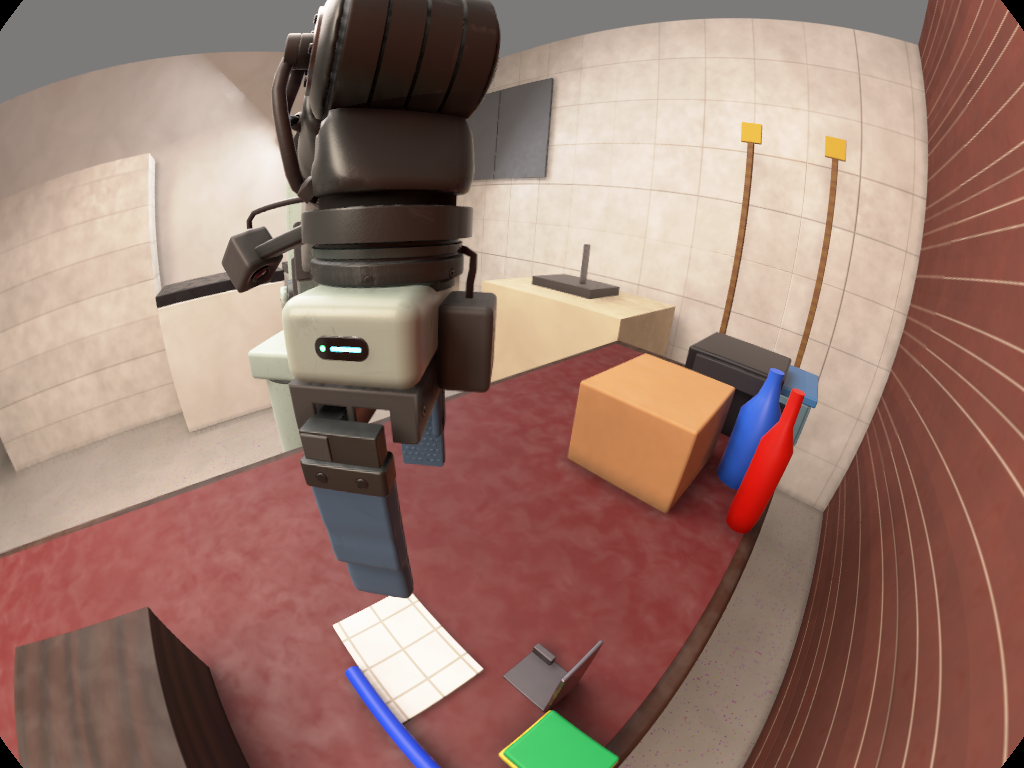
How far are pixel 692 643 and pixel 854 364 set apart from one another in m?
1.83

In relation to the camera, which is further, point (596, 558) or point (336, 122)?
point (596, 558)

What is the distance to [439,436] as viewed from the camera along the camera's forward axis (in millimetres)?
236

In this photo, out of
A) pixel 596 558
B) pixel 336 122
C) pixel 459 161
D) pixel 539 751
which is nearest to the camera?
pixel 336 122

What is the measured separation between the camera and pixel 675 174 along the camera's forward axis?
178.2 centimetres

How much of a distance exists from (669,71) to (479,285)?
2.32 metres

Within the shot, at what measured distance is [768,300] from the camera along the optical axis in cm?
162.6

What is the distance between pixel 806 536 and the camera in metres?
1.43

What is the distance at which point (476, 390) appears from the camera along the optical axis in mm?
150

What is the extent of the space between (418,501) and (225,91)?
10.509 ft

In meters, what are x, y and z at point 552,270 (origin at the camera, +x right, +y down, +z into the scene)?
(0.294, -0.825, 2.631)

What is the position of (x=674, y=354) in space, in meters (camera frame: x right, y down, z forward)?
(0.987, -0.179, 2.128)

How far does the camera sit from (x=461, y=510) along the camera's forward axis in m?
0.60

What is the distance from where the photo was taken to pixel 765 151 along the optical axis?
1369 millimetres

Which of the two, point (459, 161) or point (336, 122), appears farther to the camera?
point (459, 161)

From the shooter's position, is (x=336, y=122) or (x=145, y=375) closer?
(x=336, y=122)

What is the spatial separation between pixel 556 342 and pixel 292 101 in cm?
173.3

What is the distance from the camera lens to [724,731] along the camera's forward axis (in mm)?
671

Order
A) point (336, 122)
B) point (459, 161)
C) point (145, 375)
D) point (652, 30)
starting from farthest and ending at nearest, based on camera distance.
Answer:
point (145, 375) → point (652, 30) → point (459, 161) → point (336, 122)

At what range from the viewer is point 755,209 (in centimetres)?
152.8

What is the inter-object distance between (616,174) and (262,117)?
8.696ft

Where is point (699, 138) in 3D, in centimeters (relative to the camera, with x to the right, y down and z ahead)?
(104.8, -137.3, 159.9)

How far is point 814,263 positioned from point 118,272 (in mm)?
4053
